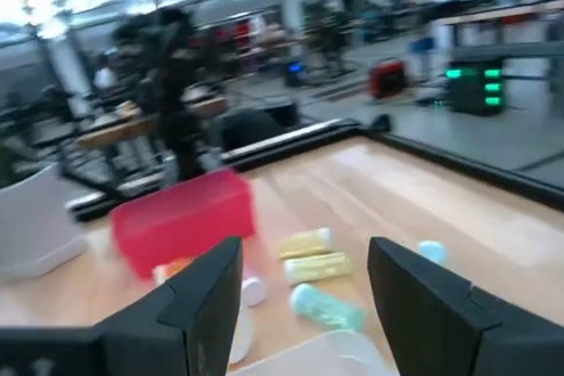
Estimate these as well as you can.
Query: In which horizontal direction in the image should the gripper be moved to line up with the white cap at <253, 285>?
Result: left
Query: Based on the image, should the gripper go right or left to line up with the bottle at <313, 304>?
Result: right
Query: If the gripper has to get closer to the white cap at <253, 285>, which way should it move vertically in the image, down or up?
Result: down
